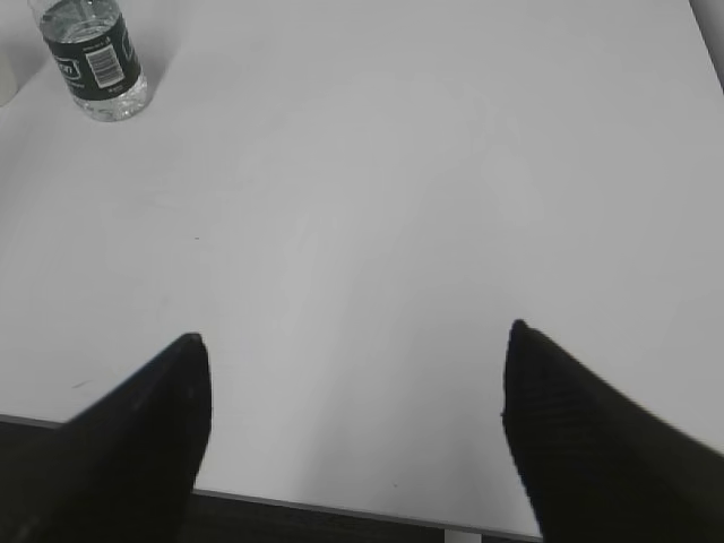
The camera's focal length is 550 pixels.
Judge whether the bottle lies more than 23 cm away from the camera. (yes/no) -> yes
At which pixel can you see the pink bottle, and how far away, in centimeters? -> I can't see the pink bottle here.
